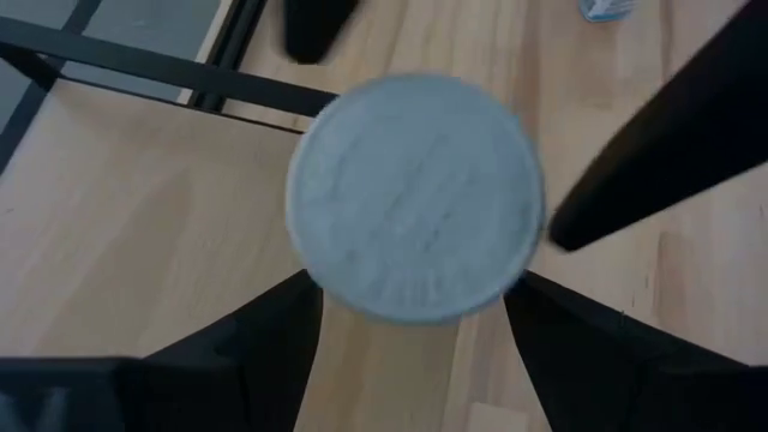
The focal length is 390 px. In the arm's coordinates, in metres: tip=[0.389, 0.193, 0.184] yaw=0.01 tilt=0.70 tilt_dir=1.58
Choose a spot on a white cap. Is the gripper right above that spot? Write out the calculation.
White cap: pixel (414, 202)
Spot straight below the gripper: (422, 287)
Offset right in the picture ≈ -0.006 m
Offset up in the picture ≈ 0.006 m
Picture right, in the arm's axes = (cos(yaw), sin(yaw)) = (cos(0.01), sin(0.01)) = (1.000, 0.010)
Picture up, in the arm's axes = (-sin(yaw), cos(yaw)) = (-0.010, 1.000)
Move = offset right × picture right + offset up × picture up = -0.006 × (1.000, 0.010) + 0.006 × (-0.010, 1.000) = (-0.006, 0.006) m
Target = tip + move = (0.389, 0.193) + (-0.006, 0.006) = (0.383, 0.199) m
Distance to move = √((-0.006)² + 0.006²) = 0.008 m
Lined up (within 0.02 m)? 0.008 < 0.02, so yes
